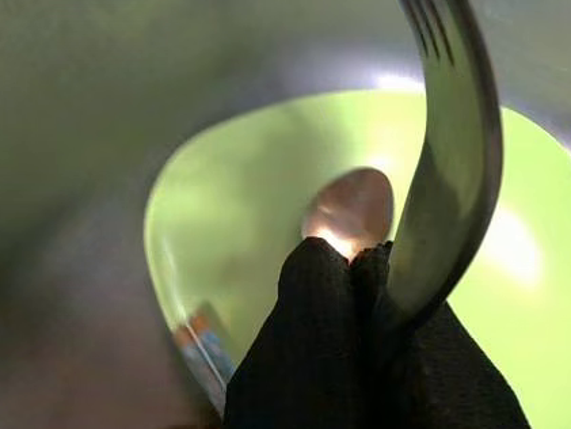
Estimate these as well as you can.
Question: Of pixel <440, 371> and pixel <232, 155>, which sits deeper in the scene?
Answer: pixel <232, 155>

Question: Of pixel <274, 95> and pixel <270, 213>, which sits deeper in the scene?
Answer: pixel <274, 95>

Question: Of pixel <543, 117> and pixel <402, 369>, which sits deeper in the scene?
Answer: pixel <543, 117>

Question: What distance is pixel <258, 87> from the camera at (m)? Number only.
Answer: 0.272

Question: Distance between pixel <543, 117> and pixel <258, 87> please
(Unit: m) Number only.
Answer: 0.150

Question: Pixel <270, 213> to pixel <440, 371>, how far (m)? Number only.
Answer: 0.175

